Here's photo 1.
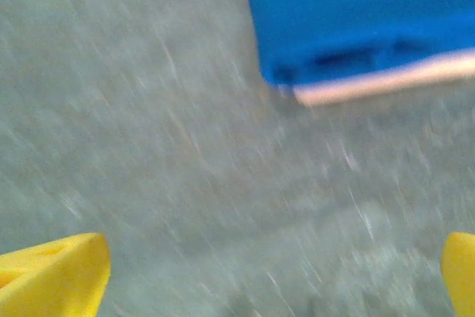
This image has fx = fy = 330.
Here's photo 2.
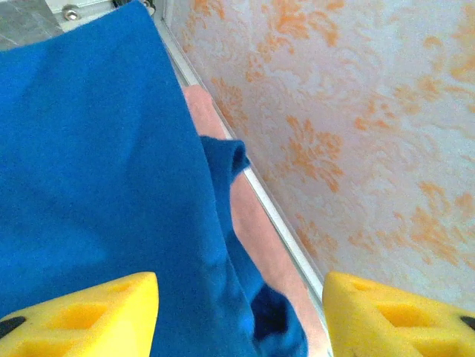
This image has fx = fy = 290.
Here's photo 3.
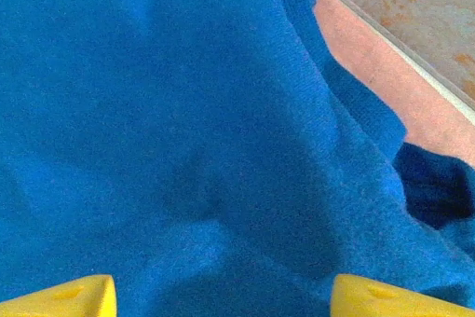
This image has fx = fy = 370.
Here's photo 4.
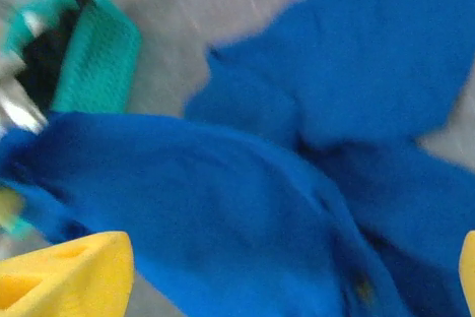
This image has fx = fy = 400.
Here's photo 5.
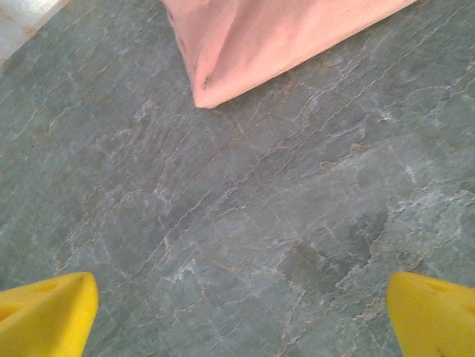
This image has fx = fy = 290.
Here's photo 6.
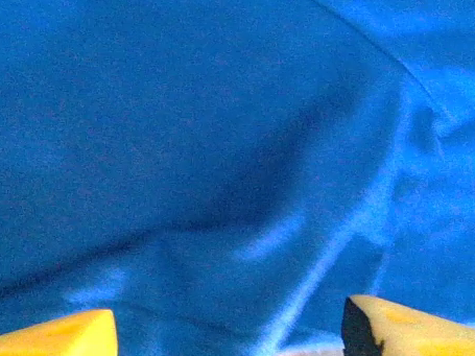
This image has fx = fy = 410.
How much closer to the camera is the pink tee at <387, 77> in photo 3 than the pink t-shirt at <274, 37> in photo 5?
2.0 in
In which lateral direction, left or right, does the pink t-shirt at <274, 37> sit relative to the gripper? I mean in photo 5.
right
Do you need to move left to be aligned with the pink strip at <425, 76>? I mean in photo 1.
no
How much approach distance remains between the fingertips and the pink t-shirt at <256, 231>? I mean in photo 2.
~3.5 in
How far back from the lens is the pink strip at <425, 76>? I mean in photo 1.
~9.3 in
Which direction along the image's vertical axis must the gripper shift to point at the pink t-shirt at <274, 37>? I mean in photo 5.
up
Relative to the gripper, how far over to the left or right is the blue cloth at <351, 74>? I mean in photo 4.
right by 2.1 in
